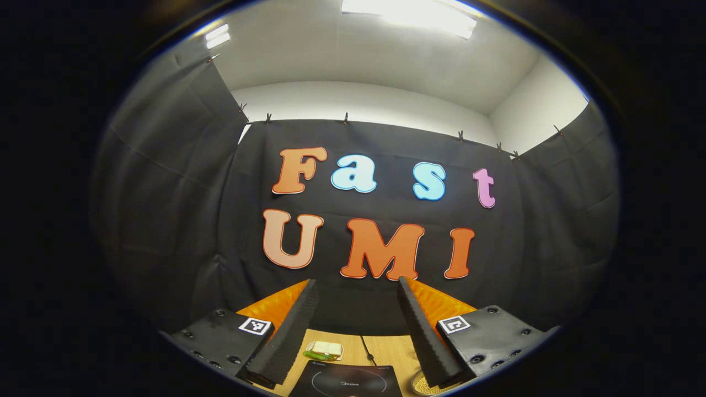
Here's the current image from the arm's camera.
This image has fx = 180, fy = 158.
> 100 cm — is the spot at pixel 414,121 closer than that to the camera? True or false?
False
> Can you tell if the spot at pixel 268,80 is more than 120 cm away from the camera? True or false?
True
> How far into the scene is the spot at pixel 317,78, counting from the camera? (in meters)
1.765 m
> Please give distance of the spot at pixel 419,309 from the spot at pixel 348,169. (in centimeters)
79.3 cm
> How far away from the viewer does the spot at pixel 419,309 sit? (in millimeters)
87 mm
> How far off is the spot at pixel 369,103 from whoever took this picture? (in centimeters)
167.6 cm
